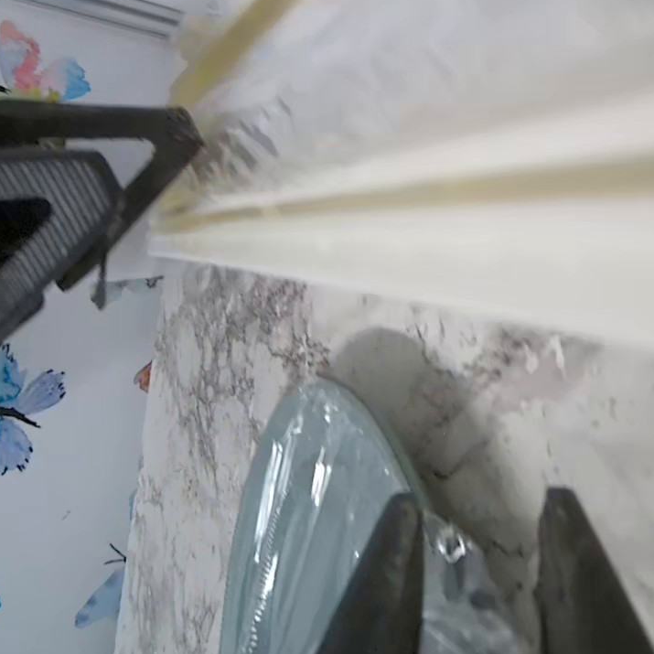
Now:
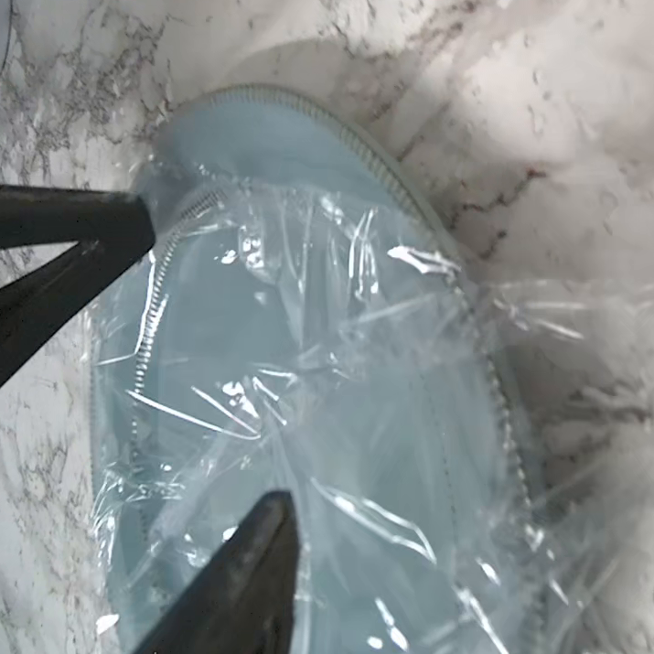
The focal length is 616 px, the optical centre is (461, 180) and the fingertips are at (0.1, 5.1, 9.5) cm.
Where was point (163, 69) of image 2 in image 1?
[307, 309]
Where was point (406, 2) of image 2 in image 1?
[465, 333]
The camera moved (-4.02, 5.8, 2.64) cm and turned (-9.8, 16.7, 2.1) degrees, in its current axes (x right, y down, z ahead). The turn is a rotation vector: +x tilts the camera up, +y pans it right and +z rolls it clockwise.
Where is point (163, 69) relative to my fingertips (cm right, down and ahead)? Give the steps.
Same point in image 1: (307, 309)
Lens distortion: small, but non-square pixels can throw off triangulation
Estimated depth ≈ 26.1 cm
Right of the camera ≈ -12.7 cm
Down from the camera ≈ -4.4 cm
From the fingertips = (right, down, depth) - fingertips = (-12.7, -4.4, 26.1) - (0.1, 5.1, 9.5) = (-12.8, -9.5, 16.6) cm
Between the fingers? no
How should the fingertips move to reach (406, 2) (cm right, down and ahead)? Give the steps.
Same point in image 1: (465, 333)
Lens distortion: small, but non-square pixels can throw off triangulation
Estimated depth ≈ 16.7 cm
Right of the camera ≈ -1.5 cm
Down from the camera ≈ -4.5 cm
From the fingertips = (right, down, depth) - fingertips = (-1.5, -4.5, 16.7) - (0.1, 5.1, 9.5) = (-1.6, -9.6, 7.2) cm
Between the fingers? no
